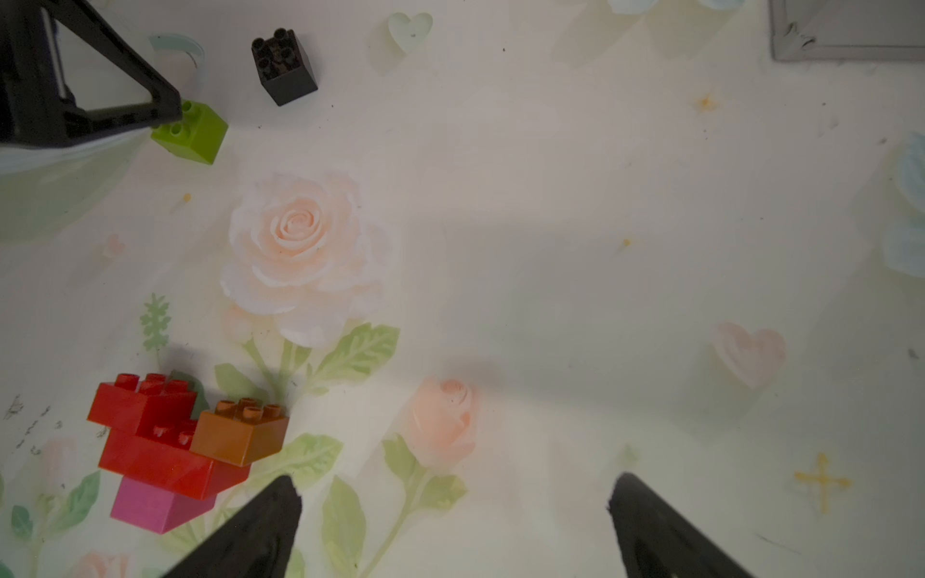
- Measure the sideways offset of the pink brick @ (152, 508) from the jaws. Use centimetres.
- left 15.7 cm
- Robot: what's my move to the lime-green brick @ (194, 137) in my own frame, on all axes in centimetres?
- left 17.7 cm; up 8.3 cm; forward 17.7 cm
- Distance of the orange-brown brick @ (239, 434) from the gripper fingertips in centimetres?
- 13.4 cm
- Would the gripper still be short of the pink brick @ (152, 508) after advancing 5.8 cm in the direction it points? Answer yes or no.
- no
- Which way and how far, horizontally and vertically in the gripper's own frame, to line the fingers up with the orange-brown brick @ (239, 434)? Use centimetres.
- left 11.2 cm; down 4.4 cm
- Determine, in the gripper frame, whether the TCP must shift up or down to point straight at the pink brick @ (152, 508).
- down
